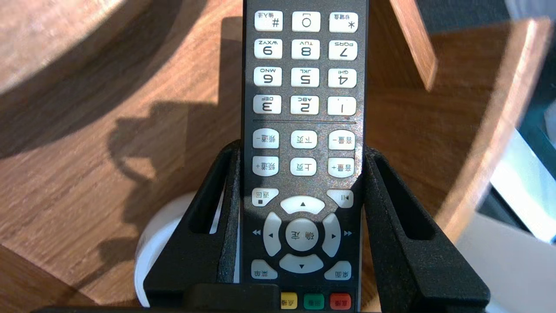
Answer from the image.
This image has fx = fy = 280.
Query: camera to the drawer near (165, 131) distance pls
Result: 18.5 centimetres
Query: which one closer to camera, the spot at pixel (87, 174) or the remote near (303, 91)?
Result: The remote near (303, 91)
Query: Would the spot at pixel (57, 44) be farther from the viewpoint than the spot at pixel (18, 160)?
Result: No
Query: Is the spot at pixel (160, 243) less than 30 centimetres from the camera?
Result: Yes
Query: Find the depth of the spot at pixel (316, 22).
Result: 8.8 centimetres
